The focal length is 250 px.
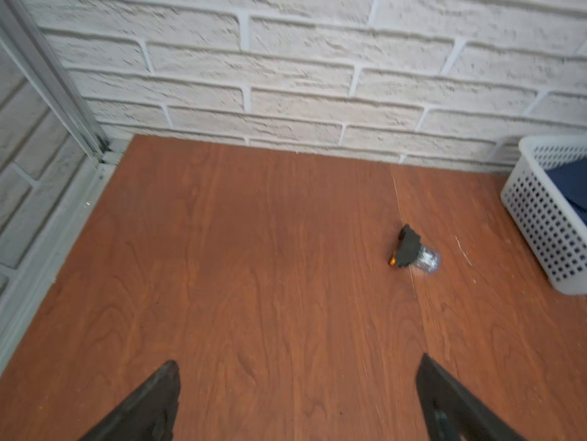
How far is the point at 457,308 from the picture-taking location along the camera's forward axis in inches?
14.38

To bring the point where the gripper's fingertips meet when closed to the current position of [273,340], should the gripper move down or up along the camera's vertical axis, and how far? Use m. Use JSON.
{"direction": "down", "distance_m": 0.095}

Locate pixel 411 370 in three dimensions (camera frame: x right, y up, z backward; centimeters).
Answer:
(15.7, -18.6, -31.6)

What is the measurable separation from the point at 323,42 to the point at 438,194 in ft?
1.096

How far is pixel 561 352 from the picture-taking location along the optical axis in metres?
0.343

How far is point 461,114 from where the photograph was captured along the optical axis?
443 millimetres

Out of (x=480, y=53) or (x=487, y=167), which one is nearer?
(x=480, y=53)

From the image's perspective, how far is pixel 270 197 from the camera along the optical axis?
1.464ft

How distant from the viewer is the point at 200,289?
1.155 feet

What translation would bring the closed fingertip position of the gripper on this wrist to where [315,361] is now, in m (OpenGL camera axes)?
(0.028, -0.117, -0.222)

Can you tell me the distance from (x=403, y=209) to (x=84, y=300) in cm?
51.6

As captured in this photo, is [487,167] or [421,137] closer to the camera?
[421,137]

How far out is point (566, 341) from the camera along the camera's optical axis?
1.152ft

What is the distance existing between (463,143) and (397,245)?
26.0 centimetres

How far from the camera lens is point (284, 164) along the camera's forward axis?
49.1cm

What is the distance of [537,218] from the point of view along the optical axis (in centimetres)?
40.0

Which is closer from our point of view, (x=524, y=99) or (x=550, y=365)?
(x=550, y=365)

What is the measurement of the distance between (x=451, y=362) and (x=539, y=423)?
0.382 feet

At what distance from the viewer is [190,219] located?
1.346ft

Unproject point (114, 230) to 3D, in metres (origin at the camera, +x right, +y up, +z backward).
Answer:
(-0.278, -0.015, -0.390)

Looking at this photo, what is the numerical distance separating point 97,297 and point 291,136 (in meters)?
0.394

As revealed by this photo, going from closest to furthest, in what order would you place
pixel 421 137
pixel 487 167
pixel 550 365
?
pixel 550 365
pixel 421 137
pixel 487 167

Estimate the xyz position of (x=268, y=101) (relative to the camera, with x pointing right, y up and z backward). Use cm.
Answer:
(-4.5, 19.6, -44.2)

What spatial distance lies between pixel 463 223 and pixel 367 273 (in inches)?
8.80

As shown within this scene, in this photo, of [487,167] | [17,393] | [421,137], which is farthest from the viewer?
[487,167]

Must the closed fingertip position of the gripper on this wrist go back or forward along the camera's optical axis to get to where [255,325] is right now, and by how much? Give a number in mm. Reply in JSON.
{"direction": "forward", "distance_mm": 240}

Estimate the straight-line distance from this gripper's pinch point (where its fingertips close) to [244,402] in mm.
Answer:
250
